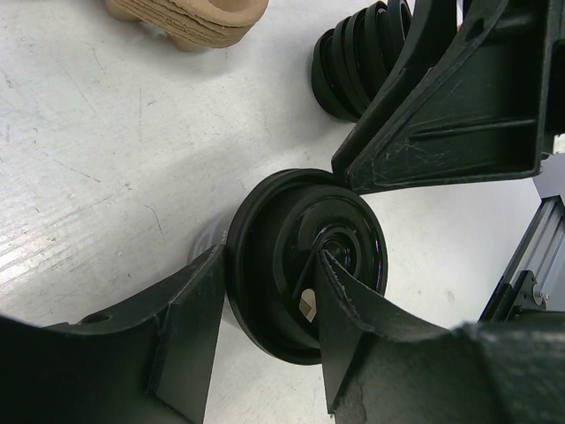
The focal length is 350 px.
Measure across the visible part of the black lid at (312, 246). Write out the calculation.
True span ≈ 7.7 cm
Endpoints: (240, 326), (358, 197)
Span in the image = √((358 − 240)² + (326 − 197)²) = 175 px
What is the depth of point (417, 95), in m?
0.149
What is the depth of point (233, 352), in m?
0.233
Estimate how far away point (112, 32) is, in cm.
22.0
